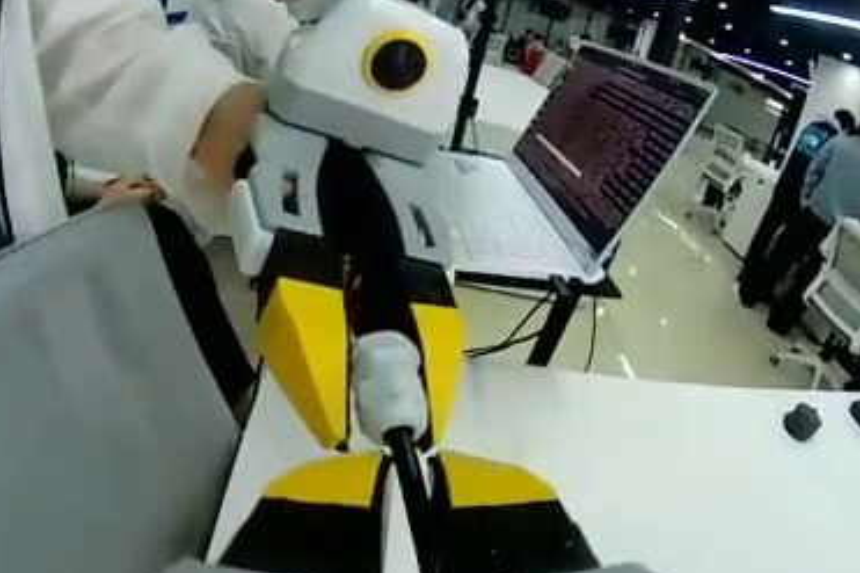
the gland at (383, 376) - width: 2.0 centimetres
